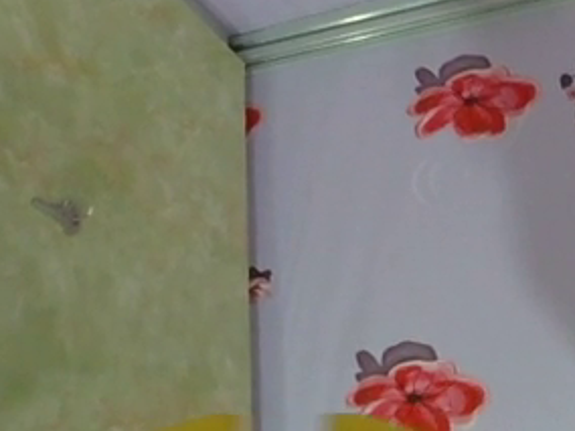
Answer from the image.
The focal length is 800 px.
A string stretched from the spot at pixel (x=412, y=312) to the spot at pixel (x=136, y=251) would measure 27.8 cm.
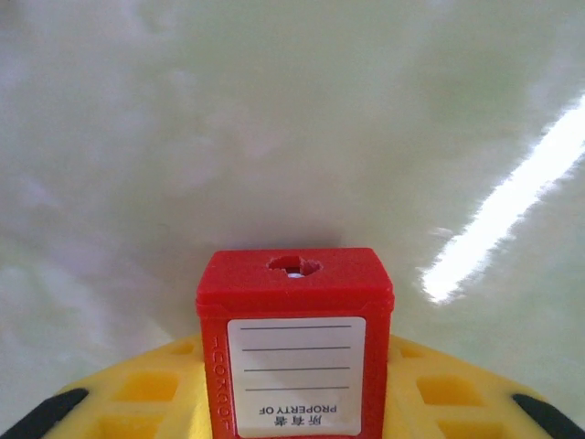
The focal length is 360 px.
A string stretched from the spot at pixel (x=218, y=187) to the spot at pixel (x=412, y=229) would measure 5.0 cm.
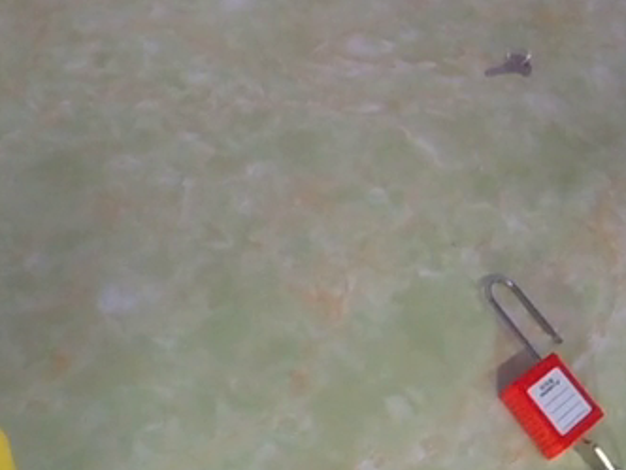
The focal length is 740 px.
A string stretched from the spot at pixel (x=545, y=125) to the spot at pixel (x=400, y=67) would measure 12.0 cm.
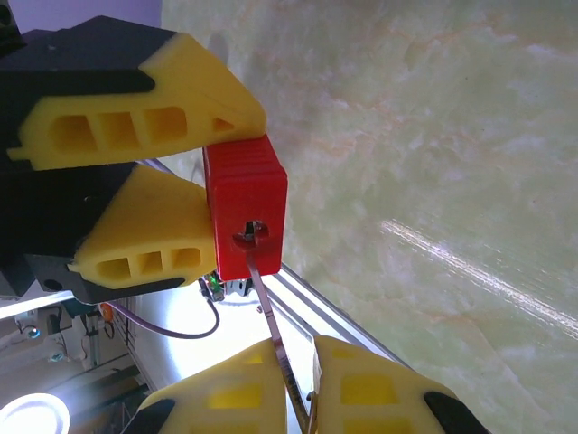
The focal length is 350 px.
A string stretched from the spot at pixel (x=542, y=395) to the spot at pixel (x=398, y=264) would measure 13.1 cm.
